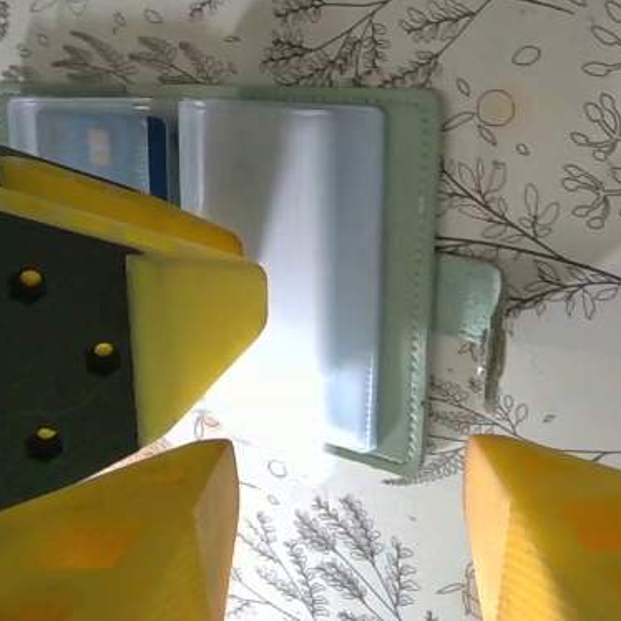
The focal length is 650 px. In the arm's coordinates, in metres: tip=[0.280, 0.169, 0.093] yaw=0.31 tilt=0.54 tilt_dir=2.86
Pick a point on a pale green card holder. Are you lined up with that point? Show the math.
Pale green card holder: pixel (469, 304)
Spot straight below the gripper: (490, 318)
Gap right in the picture ≈ -0.005 m
Gap up in the picture ≈ 0.003 m
Picture right, in the arm's axes = (cos(yaw), sin(yaw)) = (cos(0.31), sin(0.31)) = (0.952, 0.305)
Picture up, in the arm's axes = (-sin(yaw), cos(yaw)) = (-0.305, 0.952)
Move = gap right × picture right + gap up × picture up = -0.005 × (0.952, 0.305) + 0.003 × (-0.305, 0.952) = (-0.006, 0.001) m
Goal = tip + move = (0.280, 0.169) + (-0.006, 0.001) = (0.274, 0.170) m
Distance to move = √((-0.006)² + 0.001²) = 0.006 m
Lined up (within 0.02 m)? 0.006 < 0.02, so yes
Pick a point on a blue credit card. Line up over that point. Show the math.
Blue credit card: pixel (123, 148)
Spot straight below the gripper: (490, 318)
Gap right in the picture ≈ -0.108 m
Gap up in the picture ≈ 0.043 m
Picture right, in the arm's axes = (cos(yaw), sin(yaw)) = (cos(0.31), sin(0.31)) = (0.952, 0.305)
Picture up, in the arm's axes = (-sin(yaw), cos(yaw)) = (-0.305, 0.952)
Move = gap right × picture right + gap up × picture up = -0.108 × (0.952, 0.305) + 0.043 × (-0.305, 0.952) = (-0.116, 0.008) m
Goal = tip + move = (0.280, 0.169) + (-0.116, 0.008) = (0.164, 0.177) m
Distance to move = √((-0.116)² + 0.008²) = 0.116 m
Already lined up (within 0.02 m)? 0.116 ≥ 0.02, so no
